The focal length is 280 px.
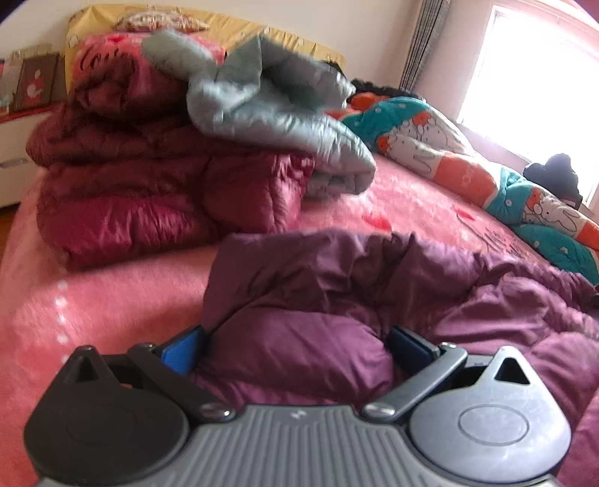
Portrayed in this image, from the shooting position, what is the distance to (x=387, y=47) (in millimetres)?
1818

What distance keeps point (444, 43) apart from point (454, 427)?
2817 millimetres

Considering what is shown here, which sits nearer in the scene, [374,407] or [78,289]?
[374,407]

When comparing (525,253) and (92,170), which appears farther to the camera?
(525,253)

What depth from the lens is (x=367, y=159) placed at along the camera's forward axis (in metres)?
0.348

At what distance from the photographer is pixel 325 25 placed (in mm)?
1429

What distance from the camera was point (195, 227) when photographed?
220 millimetres

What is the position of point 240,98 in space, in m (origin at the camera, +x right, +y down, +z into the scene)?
(-0.048, -0.136, 0.201)

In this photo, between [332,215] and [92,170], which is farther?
[332,215]

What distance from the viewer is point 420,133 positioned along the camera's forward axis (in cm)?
87.5

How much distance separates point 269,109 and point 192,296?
0.186 metres

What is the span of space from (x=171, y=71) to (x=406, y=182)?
1.870 feet

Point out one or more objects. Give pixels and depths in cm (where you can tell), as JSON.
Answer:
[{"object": "pink bed", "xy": [112, 300], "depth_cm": 15.3}, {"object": "grey jacket", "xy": [277, 112], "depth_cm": 24.7}, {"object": "purple puffy jacket", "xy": [374, 285]}, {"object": "folded dark red jacket", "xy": [150, 195], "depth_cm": 20.1}]

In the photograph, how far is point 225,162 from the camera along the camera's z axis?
23.5 cm

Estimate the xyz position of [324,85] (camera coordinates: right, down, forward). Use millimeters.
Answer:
(28, -191, 259)

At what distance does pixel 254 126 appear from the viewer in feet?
0.723

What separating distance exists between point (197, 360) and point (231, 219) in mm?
139

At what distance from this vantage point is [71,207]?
0.159 m
